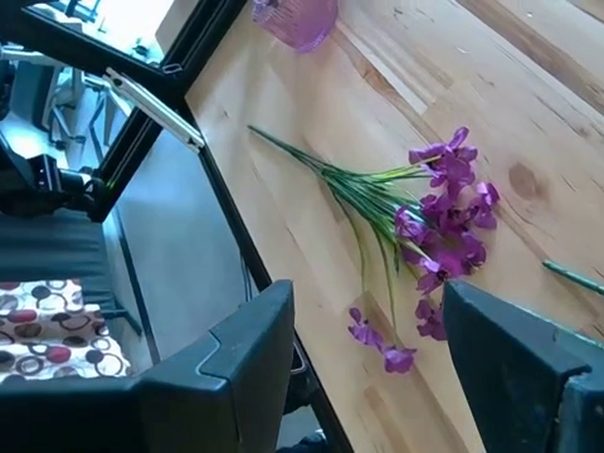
Taking depth into account, what's the distance between the point at column 508, row 179 and the point at column 325, row 155, in centimeters? A rough figure will do. Digits only. 19
How far away from the viewer does the point at column 540, row 315 sit, in centimeters? A rough figure will do. Digits only. 27
Depth estimate for the point at column 546, row 28, please. (in centimeters) A rough figure will do. Digits only. 29
For this image, determine the depth of the point at column 451, row 91. (in centimeters) A rough figure will do. Digits only. 34
For this photo, is the point at column 206, row 161 or the point at column 508, row 179 closer to the camera? point at column 508, row 179
Figure out whether the point at column 540, row 403 or the point at column 325, row 155 is nearer the camera. point at column 540, row 403
how far away is the point at column 540, row 315 from the point at column 206, row 161
(in centimeters) A rough figure will do. Digits only. 44
